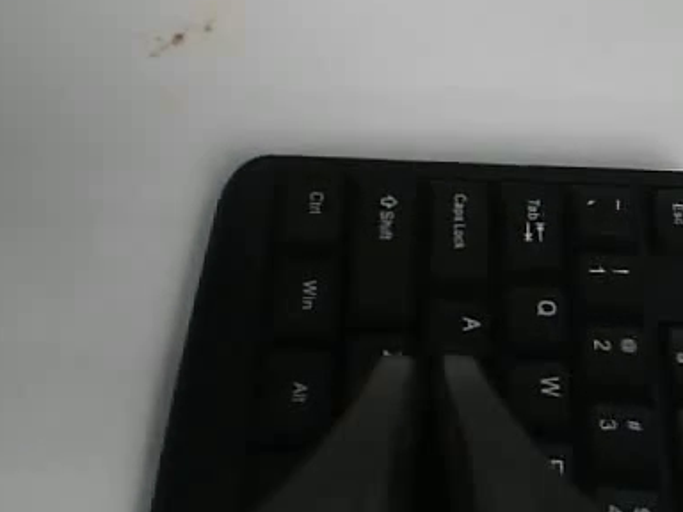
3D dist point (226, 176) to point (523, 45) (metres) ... 0.100
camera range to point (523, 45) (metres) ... 0.266
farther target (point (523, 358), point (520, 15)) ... point (520, 15)
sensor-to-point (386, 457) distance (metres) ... 0.088
